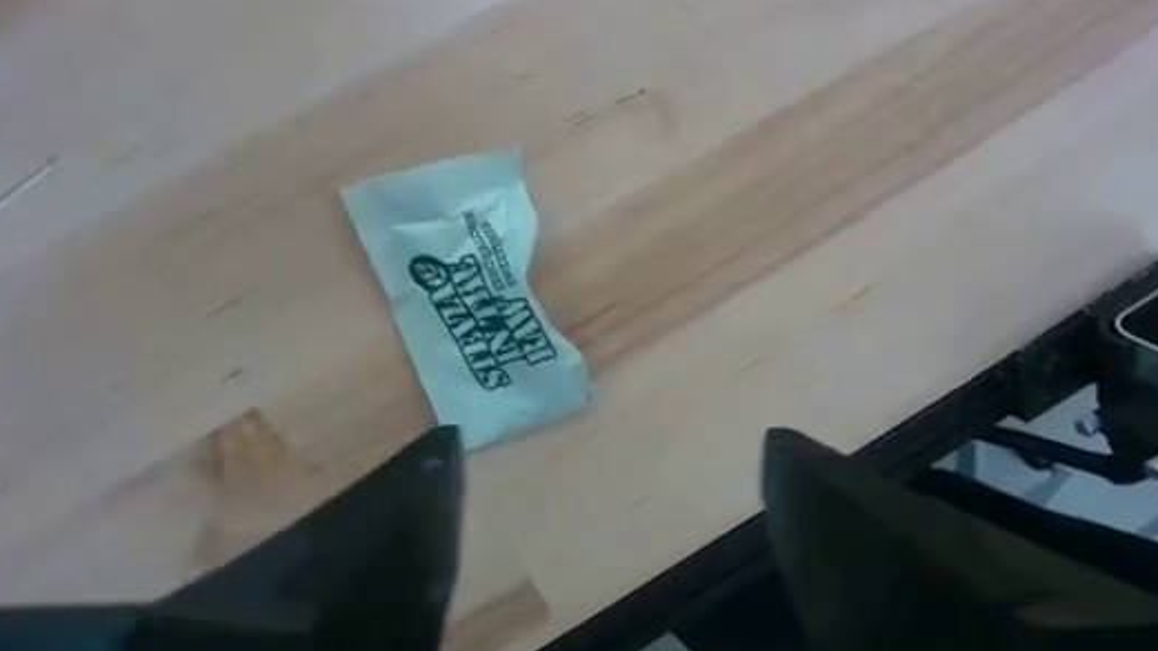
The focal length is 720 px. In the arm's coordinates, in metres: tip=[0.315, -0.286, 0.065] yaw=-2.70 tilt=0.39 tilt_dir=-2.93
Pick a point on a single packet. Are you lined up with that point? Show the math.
Single packet: pixel (472, 305)
Spot straight below the gripper: (518, 339)
Gap right in the picture ≈ -0.010 m
Gap up in the picture ≈ 0.008 m
Picture right, in the arm's axes = (cos(yaw), sin(yaw)) = (cos(-2.70), sin(-2.70)) = (-0.904, -0.427)
Picture up, in the arm's axes = (-sin(yaw), cos(yaw)) = (0.427, -0.904)
Move = gap right · picture right + gap up · picture up = -0.010 · (-0.904, -0.427) + 0.008 · (0.427, -0.904) = (0.012, -0.003) m
Target = tip + move = (0.315, -0.286) + (0.012, -0.003) = (0.327, -0.289) m
Length of the move = √(0.012² + (-0.003)²) = 0.012 m
Lined up (within 0.02 m)? 0.012 < 0.02, so yes
